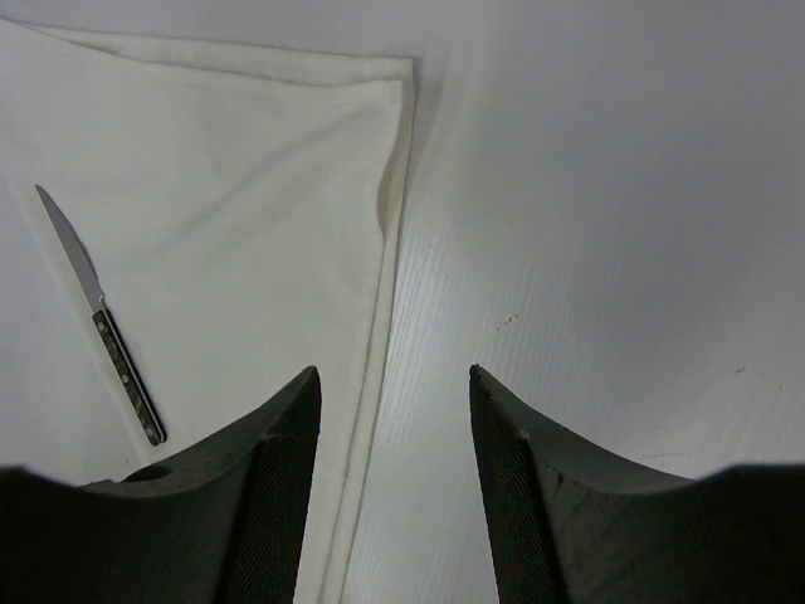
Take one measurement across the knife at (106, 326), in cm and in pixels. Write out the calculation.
True size: about 22.1 cm
Edge pixels: (49, 195), (158, 443)
Size in the image = sqrt((158 - 49)^2 + (443 - 195)^2) = 271 px
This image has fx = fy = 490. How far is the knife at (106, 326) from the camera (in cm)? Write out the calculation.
Depth = focal length * true size / size in the image = 490 * 22.1 / 271 = 40.0 cm
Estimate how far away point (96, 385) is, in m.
0.41
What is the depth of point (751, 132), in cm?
20.4
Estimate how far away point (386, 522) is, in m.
0.31
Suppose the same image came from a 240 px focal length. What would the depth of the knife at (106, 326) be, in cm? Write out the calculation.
Depth = focal length * true size / size in the image = 240 * 22.1 / 271 = 19.6 cm
